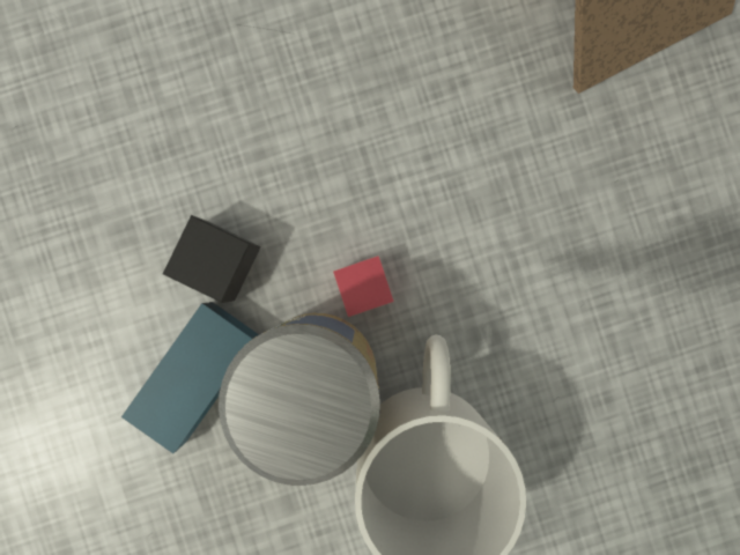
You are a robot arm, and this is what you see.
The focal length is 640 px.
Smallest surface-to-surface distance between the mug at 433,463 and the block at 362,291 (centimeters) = 3
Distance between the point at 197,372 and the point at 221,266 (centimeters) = 6
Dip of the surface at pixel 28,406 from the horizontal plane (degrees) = 0
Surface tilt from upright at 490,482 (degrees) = 1
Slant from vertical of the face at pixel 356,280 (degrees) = 90
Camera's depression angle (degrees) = 90
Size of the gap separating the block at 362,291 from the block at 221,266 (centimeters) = 5
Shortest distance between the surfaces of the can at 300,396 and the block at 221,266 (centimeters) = 3
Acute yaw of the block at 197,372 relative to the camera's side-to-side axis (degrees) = 55
